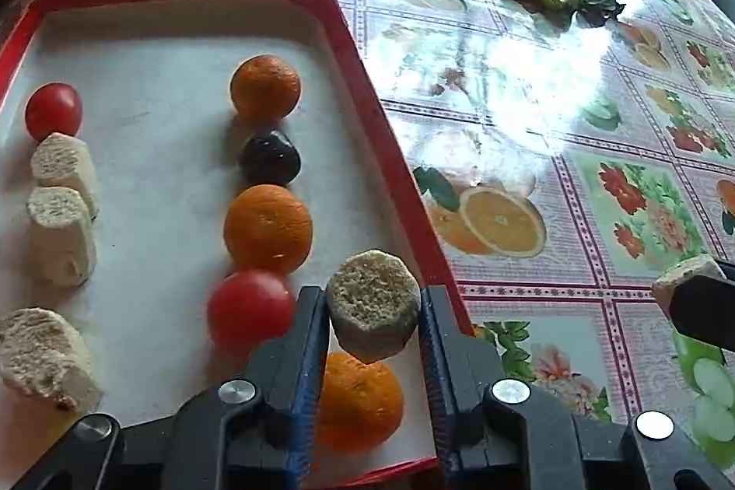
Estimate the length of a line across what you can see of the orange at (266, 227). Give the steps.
Real size ~ 3.3 cm
Edge pixels: (224, 223), (312, 233)
Size in pixels = sqrt((312 - 224)**2 + (233 - 223)**2) = 89 px
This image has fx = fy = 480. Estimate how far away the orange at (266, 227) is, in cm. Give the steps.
Depth = focal length * real size / size in pixels = 480 * 3.3 / 89 = 17.8 cm
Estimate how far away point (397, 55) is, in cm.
32.8
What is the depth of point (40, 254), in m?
0.147
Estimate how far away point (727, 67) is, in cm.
48.5
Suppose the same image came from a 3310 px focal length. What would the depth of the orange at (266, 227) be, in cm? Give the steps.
Depth = focal length * real size / size in pixels = 3310 * 3.3 / 89 = 122.7 cm
